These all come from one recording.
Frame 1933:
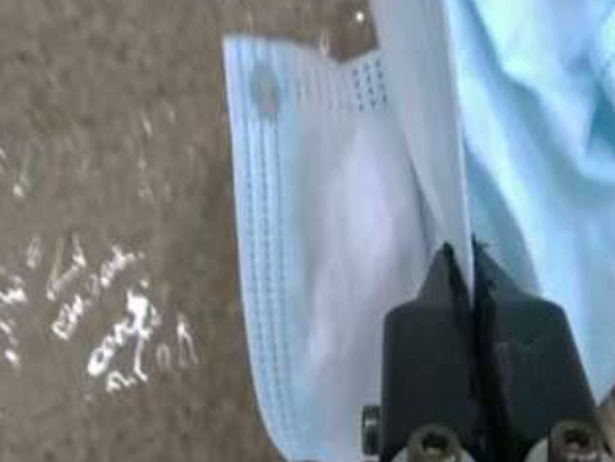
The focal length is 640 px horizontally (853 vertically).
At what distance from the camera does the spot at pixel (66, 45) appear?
about 0.158 metres
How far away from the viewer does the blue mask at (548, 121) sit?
about 0.136 metres
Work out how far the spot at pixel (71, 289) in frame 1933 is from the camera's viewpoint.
about 0.154 metres
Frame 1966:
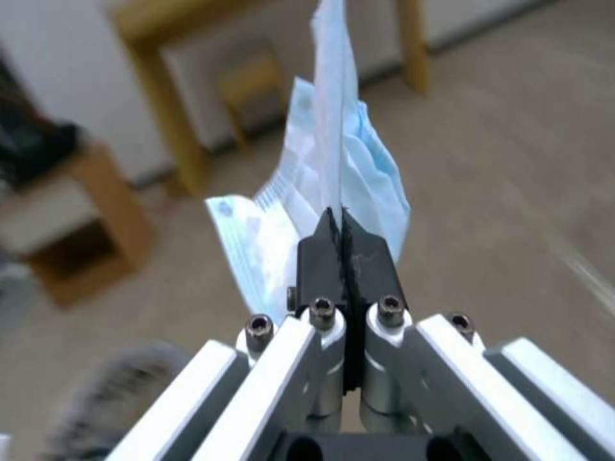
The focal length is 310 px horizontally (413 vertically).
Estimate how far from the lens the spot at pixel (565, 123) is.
about 1.069 metres
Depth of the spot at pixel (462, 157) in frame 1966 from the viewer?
about 1.193 metres
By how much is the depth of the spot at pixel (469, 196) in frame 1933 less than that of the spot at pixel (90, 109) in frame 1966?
1.717 metres
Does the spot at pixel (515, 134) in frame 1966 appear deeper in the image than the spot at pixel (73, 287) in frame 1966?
no
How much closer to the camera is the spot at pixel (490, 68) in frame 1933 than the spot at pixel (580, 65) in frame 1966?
1.099 metres
